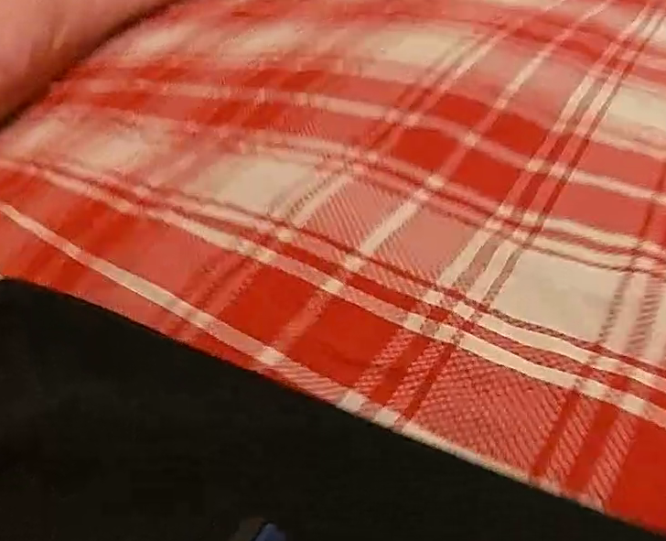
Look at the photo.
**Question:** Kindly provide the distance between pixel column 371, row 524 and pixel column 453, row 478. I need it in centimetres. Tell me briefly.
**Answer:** approx 2.8 centimeters

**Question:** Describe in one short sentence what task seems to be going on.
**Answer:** No clear task can be made out from this view.

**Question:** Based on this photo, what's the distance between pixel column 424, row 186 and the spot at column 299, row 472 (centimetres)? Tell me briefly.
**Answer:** Around 16.2 centimeters.

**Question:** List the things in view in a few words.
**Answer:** Plaid fabric, a dark area, a pinkish edge, a small bluish bit

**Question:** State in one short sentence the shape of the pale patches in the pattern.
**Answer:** The pale patches are roughly four-sided, like slanted rectangles.

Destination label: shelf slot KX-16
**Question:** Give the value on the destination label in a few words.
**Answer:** KX-16

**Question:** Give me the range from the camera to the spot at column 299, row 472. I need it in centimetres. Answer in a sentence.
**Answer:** The spot at column 299, row 472 sits about 16.7 centimeters away.

